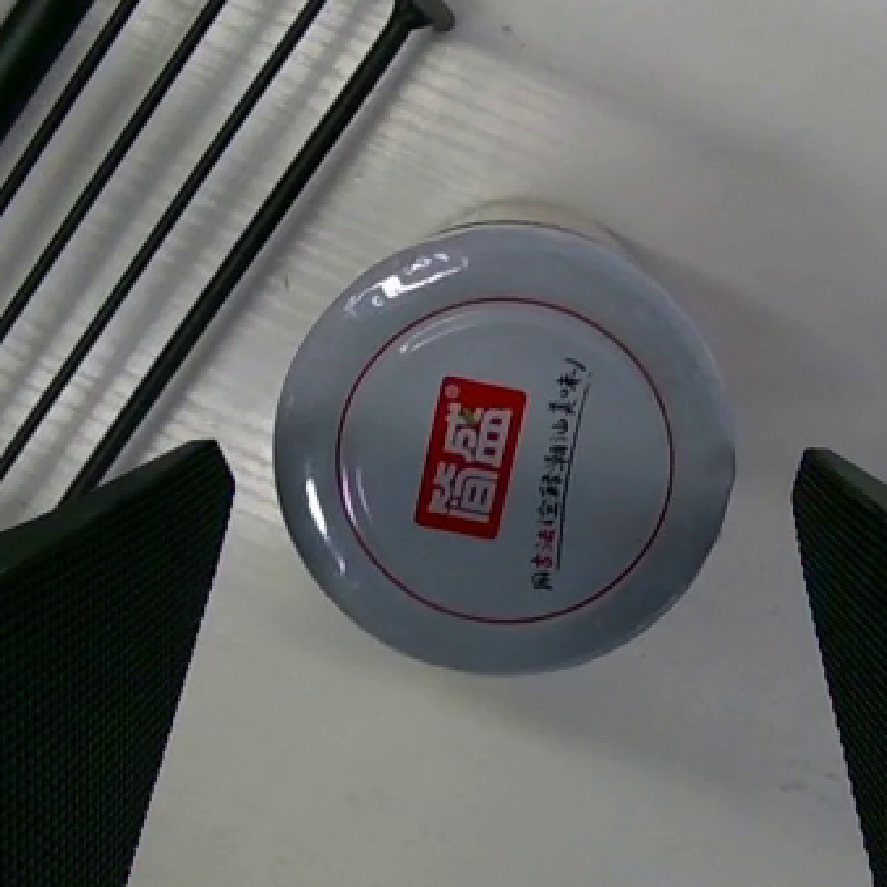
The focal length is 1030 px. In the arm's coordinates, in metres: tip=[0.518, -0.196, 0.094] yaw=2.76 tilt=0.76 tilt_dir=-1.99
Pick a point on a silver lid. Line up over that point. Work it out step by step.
Silver lid: pixel (506, 453)
Going straight down, the gripper lands at: (504, 463)
Offset right in the image ~ 0.000 m
Offset up in the image ~ 0.005 m
Image right, in the arm's axes = (cos(yaw), sin(yaw)) = (cos(2.76), sin(2.76)) = (-0.928, 0.372)
Image up, in the arm's axes = (-sin(yaw), cos(yaw)) = (-0.372, -0.928)
Move = offset right * image right + offset up * image up = 0.000 * (-0.928, 0.372) + 0.005 * (-0.372, -0.928) = (-0.002, -0.005) m
Goal = tip + move = (0.518, -0.196) + (-0.002, -0.005) = (0.516, -0.201) m
Length of the move = sqrt((-0.002)**2 + (-0.005)**2) = 0.005 m
Lined up already (within 0.02 m)? 0.005 < 0.02, so yes
